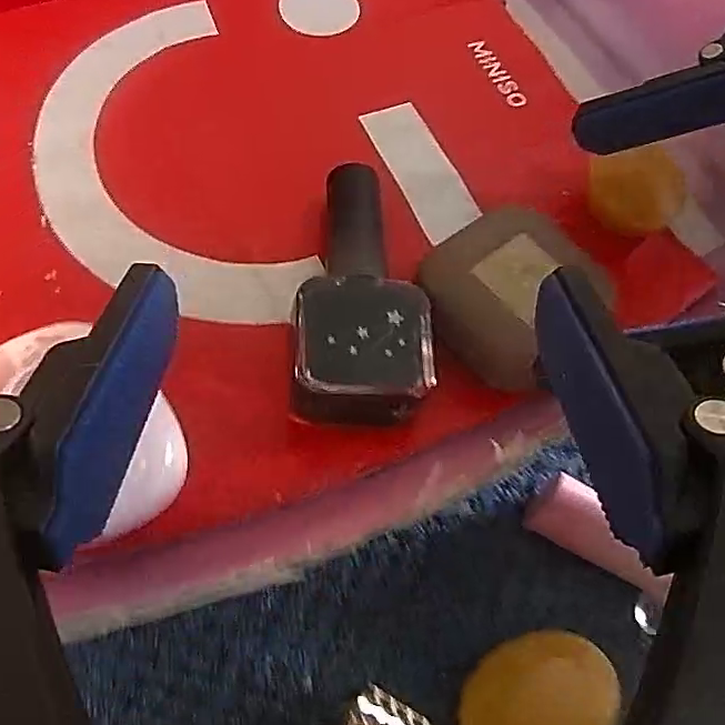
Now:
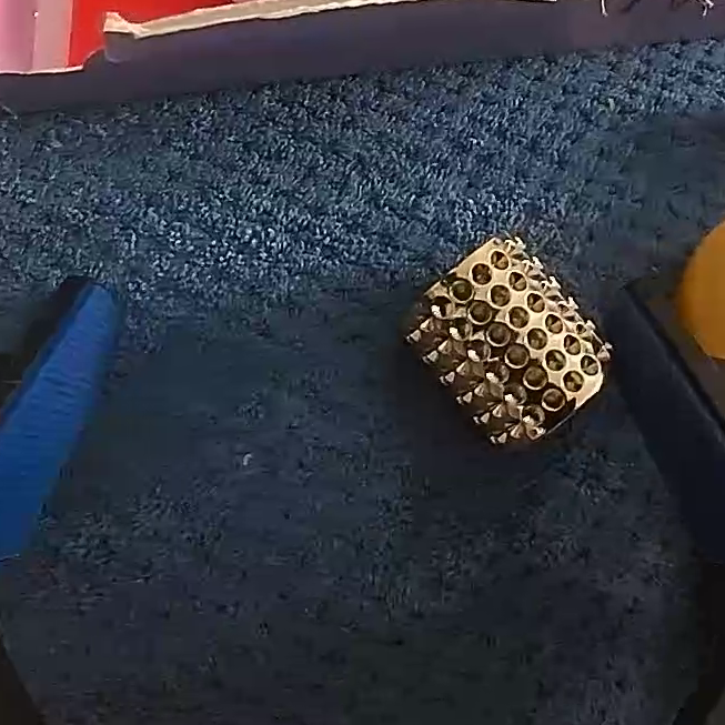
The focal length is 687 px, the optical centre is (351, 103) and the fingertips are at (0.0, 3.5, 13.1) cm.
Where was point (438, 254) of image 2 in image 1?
[247, 705]
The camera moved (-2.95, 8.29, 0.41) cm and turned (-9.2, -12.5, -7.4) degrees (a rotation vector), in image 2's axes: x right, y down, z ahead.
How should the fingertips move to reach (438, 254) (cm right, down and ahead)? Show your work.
Same point in image 1: (247, 705)
Lens distortion: too large to triangulate
Depth by eye ≈ 12.7 cm
Right of the camera = (x − centre x) × depth ÷ focal length = (438 − 351) × 12.7 ÷ 687 = 1.6 cm
Down from the camera = (y − centre y) × depth ÷ focal length = (254 − 103) × 12.7 ÷ 687 = 2.8 cm
From the fingertips = (right, down, depth) − fingertips = (1.6, 2.8, 12.7) − (0.0, 3.5, 13.1) = (1.6, -0.7, -0.4) cm
Between the fingers? yes
